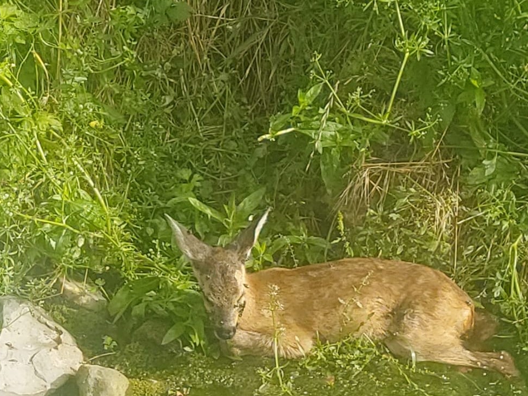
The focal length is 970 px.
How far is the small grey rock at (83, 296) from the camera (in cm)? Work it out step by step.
Edges: (59, 282), (106, 304)
Real size ≈ 29.0 cm
Size in the image = √((106 − 59)² + (304 − 282)²) = 52 px
Distance = focal length × real size ÷ size in the image = 970 × 29.0 ÷ 52 = 541.0 cm
